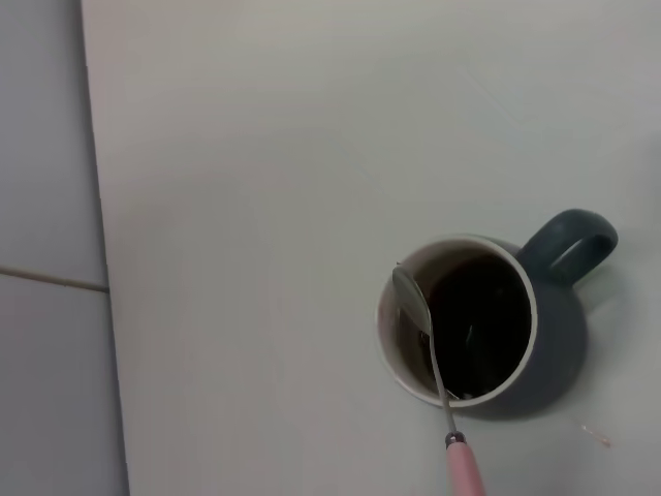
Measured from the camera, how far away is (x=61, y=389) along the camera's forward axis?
0.489 meters

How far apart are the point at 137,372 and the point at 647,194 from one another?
15.57 inches

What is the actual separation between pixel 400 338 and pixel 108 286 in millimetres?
338

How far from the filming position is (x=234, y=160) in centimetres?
50.7

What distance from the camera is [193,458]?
0.471m

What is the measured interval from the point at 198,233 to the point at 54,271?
12.6cm

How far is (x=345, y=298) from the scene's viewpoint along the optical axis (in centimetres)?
42.4

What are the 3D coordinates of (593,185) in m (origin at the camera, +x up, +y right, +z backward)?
(0.036, 0.148, -0.349)

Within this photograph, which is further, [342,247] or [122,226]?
[122,226]

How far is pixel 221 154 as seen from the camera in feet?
1.694

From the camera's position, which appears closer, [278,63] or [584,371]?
[584,371]

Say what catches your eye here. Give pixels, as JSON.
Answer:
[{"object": "bowl", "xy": [409, 298]}]

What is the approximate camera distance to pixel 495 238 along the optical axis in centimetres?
37.4

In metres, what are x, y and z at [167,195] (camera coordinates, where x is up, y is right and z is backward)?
(0.047, -0.134, -0.544)

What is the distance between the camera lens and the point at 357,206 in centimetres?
43.2

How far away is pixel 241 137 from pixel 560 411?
1.024ft

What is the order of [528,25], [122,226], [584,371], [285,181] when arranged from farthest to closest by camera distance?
[122,226]
[285,181]
[528,25]
[584,371]

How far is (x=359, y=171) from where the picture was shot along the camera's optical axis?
43.7cm
